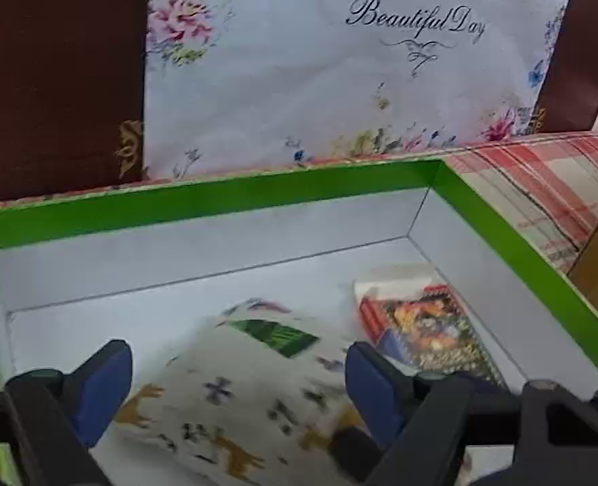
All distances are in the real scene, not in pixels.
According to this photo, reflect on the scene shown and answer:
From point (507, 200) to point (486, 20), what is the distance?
173 mm

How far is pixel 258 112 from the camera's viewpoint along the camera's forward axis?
1.234 feet

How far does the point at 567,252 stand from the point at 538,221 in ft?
0.132

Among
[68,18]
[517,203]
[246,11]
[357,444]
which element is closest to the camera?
[357,444]

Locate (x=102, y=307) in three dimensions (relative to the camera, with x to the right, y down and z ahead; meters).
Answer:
(-0.102, 0.034, 0.251)

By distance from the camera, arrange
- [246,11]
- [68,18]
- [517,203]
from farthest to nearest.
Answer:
[517,203], [246,11], [68,18]

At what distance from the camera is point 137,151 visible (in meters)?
0.344

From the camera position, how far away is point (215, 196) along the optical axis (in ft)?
0.822

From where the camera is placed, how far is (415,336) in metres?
0.266

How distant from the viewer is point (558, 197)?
0.469m

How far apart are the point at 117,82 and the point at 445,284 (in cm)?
24.3

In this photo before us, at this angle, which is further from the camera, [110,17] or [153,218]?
[110,17]

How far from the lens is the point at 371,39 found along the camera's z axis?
38.3cm

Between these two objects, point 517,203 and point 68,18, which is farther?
point 517,203

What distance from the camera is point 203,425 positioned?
18.1 cm

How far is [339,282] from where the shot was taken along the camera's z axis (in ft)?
1.011

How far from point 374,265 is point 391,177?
0.058 metres

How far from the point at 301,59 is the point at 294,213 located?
0.143m

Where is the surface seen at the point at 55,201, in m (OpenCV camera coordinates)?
(-0.106, -0.018, 0.204)

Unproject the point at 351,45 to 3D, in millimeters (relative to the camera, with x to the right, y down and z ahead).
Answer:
(44, -154, 377)

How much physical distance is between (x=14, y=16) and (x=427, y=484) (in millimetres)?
304

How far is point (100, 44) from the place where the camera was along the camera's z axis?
0.281 m
